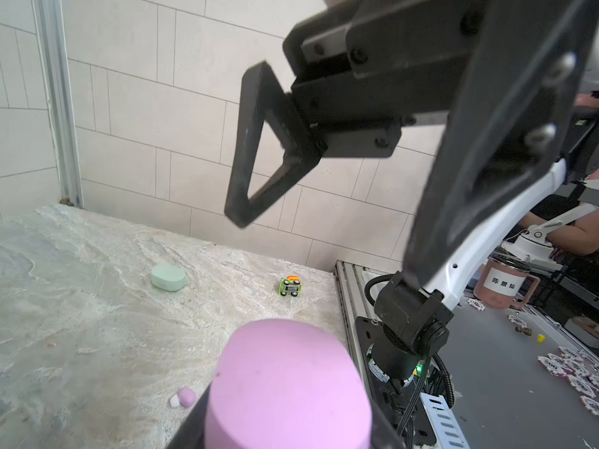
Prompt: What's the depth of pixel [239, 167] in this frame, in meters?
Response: 0.13

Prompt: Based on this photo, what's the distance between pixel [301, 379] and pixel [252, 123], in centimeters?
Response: 11

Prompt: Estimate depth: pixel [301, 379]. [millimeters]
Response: 68

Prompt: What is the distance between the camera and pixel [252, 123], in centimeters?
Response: 13

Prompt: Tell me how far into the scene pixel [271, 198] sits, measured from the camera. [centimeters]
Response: 15

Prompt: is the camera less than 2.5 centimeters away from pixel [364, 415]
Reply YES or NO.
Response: NO

